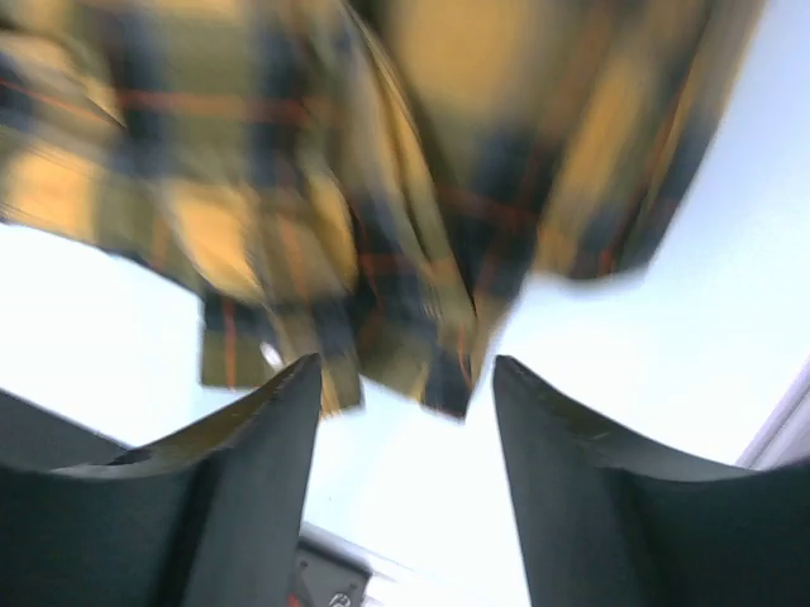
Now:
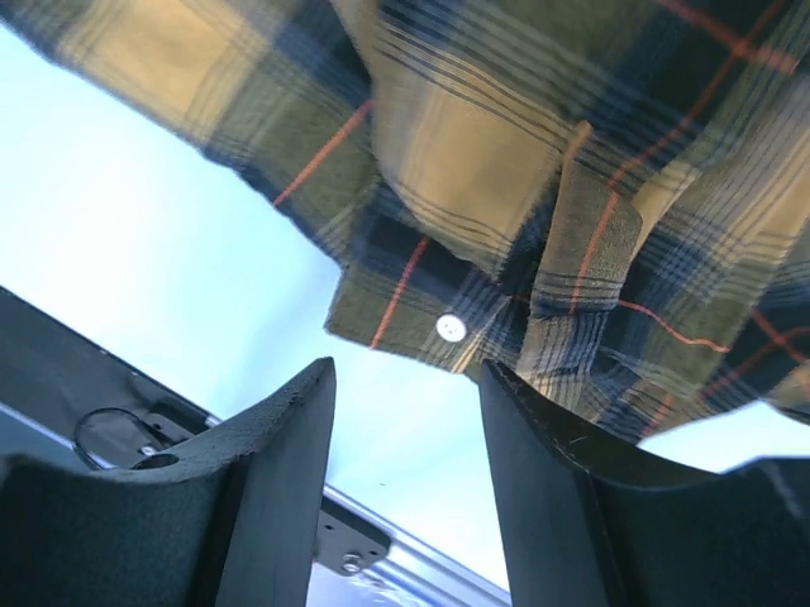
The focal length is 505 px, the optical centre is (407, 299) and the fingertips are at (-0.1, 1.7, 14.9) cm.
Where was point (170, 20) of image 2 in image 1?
[47, 175]
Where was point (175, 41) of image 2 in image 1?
[50, 185]
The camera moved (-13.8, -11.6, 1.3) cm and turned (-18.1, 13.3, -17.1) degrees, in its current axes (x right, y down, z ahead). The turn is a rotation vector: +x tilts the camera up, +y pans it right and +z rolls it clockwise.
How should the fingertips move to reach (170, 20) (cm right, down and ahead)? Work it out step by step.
Same point in image 1: (47, 175)
Lens distortion: small
Corrected for the turn = (47, 175) rotated by (18.1, -13.3, 17.1) degrees = (-169, -260)
Disparity in x = -169 - 170 = -339 px
Pixels from centre = -169 - 407 = -576 px
Depth = (focal length * move right - pixels from centre * move ahead) / disparity = (505 * (-13.8) - (-576) * 1.3) / (-339) = (-6969 - (-748.8)) / (-339) = -6220.2 / (-339) = 18.3 cm
Right of the camera = (x - centre x) * depth / focal length = (170 - 407) * 18.3 / 505 = -8.6 cm
Down from the camera = (y - centre y) * depth / focal length = (20 - 299) * 18.3 / 505 = -10.1 cm
From the fingertips = (right, down, depth) - fingertips = (-8.6, -10.1, 18.3) - (-0.1, 1.7, 14.9) = (-8.5, -11.8, 3.4) cm
Would the fingertips close on that exact spot? no
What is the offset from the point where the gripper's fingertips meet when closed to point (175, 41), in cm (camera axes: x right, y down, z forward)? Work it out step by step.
Same point in image 1: (50, 185)
Lens distortion: small
Corrected for the turn = (50, 185) rotated by (18.1, -13.3, 17.1) degrees = (-164, -240)
Disparity in x = -164 - 175 = -339 px
Pixels from centre = -164 - 407 = -571 px
Depth = (focal length * move right - pixels from centre * move ahead) / disparity = (505 * (-13.8) - (-571) * 1.3) / (-339) = (-6969 - (-742.3)) / (-339) = -6226.7 / (-339) = 18.4 cm
Right of the camera = (x - centre x) * depth / focal length = (175 - 407) * 18.4 / 505 = -8.5 cm
Down from the camera = (y - centre y) * depth / focal length = (41 - 299) * 18.4 / 505 = -9.4 cm
From the fingertips = (right, down, depth) - fingertips = (-8.5, -9.4, 18.4) - (-0.1, 1.7, 14.9) = (-8.4, -11.1, 3.5) cm
Would the fingertips close on that exact spot? no
